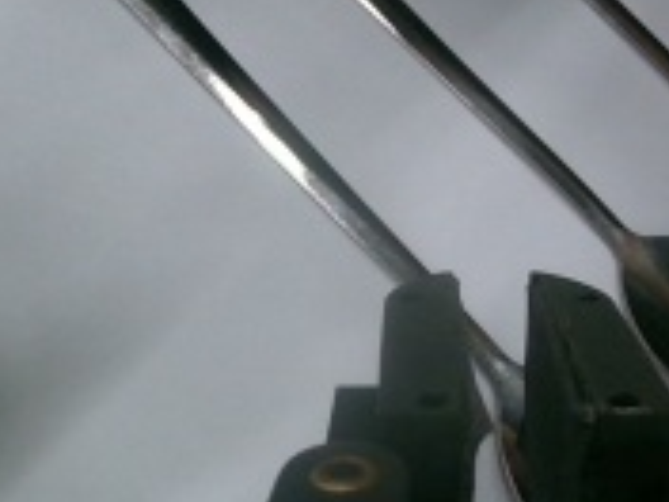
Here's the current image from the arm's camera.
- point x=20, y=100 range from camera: 151 millimetres
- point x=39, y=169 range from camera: 148 millimetres
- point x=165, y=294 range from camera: 146 millimetres
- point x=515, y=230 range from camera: 166 millimetres
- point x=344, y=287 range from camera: 153 millimetres
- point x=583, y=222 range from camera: 170 millimetres
